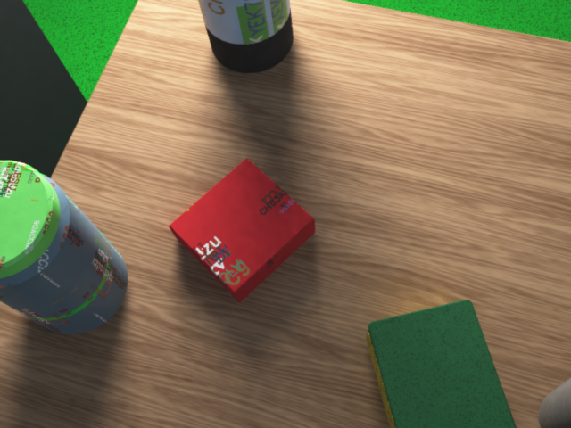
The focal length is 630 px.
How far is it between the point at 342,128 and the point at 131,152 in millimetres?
180

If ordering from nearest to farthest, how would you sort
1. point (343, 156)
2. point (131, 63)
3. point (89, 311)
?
point (89, 311), point (343, 156), point (131, 63)

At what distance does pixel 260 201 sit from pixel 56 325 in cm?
17.2

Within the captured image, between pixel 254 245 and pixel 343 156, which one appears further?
pixel 343 156

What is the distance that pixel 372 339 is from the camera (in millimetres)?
422

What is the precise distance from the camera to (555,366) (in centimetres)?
44.4

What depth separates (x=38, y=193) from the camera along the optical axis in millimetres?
368

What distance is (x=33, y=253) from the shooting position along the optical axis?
1.178 ft

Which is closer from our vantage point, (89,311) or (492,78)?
(89,311)

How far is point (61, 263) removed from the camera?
0.38m

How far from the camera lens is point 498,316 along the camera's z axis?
1.515ft

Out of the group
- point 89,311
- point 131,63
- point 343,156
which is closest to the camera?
point 89,311

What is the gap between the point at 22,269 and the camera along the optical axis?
14.28 inches

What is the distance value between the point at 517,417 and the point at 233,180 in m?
0.27

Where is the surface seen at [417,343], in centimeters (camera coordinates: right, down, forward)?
(8.7, 8.6, 41.9)

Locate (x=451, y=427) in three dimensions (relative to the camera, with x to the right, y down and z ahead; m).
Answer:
(0.103, 0.134, 0.396)

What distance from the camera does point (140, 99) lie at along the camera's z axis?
0.56 m

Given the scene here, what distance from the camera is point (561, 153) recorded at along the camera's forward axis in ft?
1.68

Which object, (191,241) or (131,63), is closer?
(191,241)

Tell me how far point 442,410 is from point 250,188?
8.28 inches

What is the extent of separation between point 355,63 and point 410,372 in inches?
11.02

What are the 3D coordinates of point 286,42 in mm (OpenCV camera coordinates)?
(1, -151, 556)

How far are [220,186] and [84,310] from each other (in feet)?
0.44
